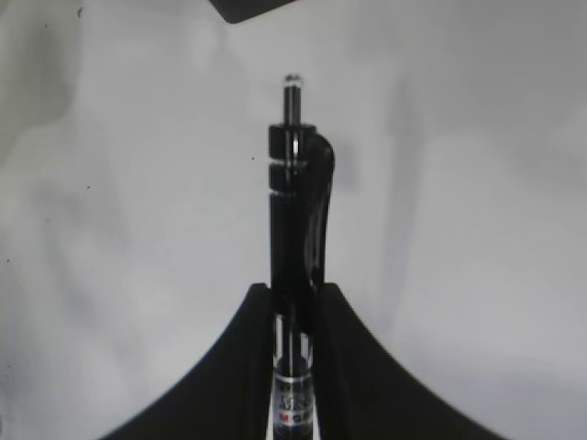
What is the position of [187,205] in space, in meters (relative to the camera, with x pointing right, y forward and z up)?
(-0.053, 0.223, -0.002)

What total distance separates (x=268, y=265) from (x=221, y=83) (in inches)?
3.56

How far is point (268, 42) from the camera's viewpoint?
21.2 centimetres

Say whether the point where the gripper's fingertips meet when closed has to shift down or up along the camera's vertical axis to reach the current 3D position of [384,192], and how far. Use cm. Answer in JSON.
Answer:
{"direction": "up", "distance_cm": 3.0}

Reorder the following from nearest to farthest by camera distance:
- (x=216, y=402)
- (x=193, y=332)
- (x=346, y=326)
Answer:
(x=216, y=402)
(x=346, y=326)
(x=193, y=332)

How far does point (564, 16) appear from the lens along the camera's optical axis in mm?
194

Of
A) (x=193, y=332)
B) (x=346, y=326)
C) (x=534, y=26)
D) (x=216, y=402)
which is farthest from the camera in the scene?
(x=193, y=332)

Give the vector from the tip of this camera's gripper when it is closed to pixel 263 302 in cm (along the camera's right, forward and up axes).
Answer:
(-0.6, -1.9, 0.3)

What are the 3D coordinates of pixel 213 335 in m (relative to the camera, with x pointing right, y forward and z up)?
(-0.041, 0.226, -0.067)

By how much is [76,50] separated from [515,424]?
0.276 m

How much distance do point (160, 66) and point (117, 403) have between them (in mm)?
173

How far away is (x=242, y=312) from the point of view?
9.9 centimetres

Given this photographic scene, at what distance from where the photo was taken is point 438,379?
213 millimetres

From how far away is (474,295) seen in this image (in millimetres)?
208

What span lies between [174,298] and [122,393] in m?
0.058

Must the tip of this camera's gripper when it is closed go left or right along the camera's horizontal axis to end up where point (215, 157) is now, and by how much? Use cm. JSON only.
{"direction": "left", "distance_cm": 3.8}

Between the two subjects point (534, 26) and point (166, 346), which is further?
point (166, 346)

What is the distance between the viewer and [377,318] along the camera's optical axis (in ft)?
0.704

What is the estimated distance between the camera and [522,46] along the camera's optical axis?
0.197 metres

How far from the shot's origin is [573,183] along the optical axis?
0.652 feet

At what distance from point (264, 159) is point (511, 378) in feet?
0.501

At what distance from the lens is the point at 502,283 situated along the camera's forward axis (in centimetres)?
20.6

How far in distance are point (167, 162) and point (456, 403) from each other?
0.180 metres

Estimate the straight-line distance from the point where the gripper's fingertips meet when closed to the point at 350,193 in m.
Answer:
0.099

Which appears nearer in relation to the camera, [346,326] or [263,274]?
[346,326]

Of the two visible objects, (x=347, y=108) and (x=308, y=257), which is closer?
(x=308, y=257)

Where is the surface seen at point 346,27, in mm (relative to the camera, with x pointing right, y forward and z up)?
(23, 206, 80)
